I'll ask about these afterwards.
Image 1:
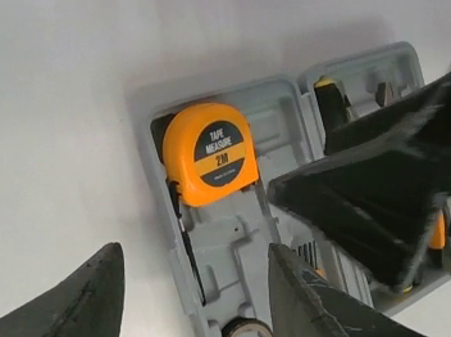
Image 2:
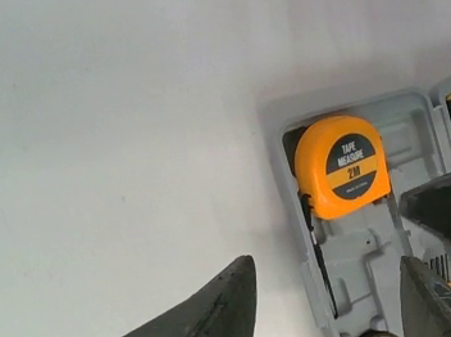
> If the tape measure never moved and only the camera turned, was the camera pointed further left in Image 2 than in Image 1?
Yes.
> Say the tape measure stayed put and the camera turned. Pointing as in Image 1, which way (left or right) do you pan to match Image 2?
Left.
